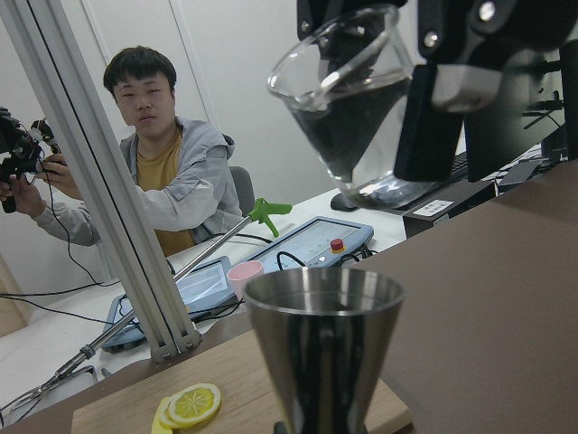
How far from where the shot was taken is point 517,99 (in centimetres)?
87.5

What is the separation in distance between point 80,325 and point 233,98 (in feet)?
5.856

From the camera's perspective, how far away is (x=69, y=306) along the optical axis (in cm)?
113.5

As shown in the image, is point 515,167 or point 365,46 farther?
point 515,167

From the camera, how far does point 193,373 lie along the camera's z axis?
20.64 inches

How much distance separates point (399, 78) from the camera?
17.1 centimetres

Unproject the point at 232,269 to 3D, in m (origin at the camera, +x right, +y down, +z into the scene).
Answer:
(-0.119, 0.105, 0.876)

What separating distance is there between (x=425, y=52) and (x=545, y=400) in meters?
0.371

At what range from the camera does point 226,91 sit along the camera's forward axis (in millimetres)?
2472

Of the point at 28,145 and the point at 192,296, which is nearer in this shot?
the point at 192,296

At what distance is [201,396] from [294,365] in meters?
0.366

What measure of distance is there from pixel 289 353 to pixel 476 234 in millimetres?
624

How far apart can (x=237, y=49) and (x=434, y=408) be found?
238.2cm

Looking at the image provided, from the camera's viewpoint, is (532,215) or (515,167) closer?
(532,215)

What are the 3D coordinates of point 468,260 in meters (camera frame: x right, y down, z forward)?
(0.267, 0.062, 0.627)

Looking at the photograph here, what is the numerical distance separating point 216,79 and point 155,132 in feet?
4.293

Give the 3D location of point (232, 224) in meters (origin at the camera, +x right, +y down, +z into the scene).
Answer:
(-0.187, 0.017, 1.380)

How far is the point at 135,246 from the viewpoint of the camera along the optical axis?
1.769 ft

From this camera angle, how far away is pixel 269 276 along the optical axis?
0.248 meters

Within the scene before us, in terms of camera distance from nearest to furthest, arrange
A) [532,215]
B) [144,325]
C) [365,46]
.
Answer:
1. [365,46]
2. [144,325]
3. [532,215]

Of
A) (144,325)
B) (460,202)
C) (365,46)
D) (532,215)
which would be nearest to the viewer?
(365,46)

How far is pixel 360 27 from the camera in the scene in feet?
0.542

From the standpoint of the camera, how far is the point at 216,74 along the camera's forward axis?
7.958 ft
